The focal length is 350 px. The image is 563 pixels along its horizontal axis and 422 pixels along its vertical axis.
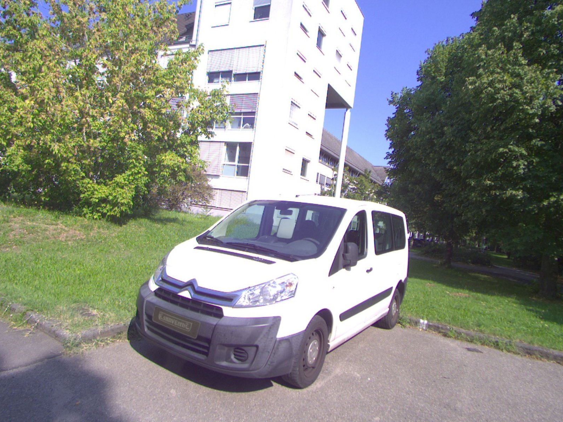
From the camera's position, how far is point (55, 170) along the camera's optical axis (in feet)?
32.1

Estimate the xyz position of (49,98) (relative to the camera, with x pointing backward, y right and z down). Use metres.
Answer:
(-7.67, -5.28, -2.46)

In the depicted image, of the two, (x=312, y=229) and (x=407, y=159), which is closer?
(x=312, y=229)

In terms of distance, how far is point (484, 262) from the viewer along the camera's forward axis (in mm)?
24421

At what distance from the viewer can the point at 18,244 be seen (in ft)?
22.6

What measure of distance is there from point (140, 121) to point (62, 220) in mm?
3575

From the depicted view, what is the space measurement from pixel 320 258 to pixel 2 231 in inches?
305

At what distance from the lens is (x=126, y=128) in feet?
30.8

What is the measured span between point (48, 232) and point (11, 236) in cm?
71

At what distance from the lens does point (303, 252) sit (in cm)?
344

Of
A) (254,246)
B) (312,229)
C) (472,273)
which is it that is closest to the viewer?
(254,246)

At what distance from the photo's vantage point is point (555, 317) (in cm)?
781

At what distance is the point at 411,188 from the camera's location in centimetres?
1898

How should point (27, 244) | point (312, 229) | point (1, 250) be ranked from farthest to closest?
1. point (27, 244)
2. point (1, 250)
3. point (312, 229)

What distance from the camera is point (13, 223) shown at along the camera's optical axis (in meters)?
8.03

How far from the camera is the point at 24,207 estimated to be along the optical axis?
10.2 metres

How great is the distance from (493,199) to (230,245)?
30.8 ft

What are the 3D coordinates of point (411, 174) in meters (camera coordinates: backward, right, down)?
(-21.28, 7.73, -2.07)

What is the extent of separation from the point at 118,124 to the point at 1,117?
2.87 m

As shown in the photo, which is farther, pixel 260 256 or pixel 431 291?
pixel 431 291

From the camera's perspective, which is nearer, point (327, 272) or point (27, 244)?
point (327, 272)

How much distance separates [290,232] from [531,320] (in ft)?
18.3

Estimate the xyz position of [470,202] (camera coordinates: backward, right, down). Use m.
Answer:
(-12.99, 6.82, -0.29)
